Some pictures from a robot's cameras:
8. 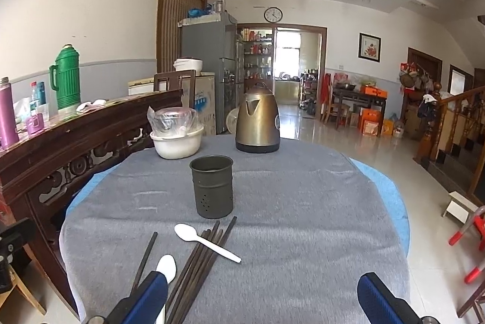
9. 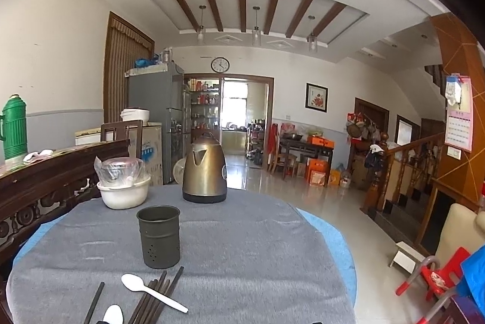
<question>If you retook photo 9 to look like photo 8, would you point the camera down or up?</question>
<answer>down</answer>
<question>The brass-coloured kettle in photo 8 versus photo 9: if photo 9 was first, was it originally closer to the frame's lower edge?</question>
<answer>yes</answer>
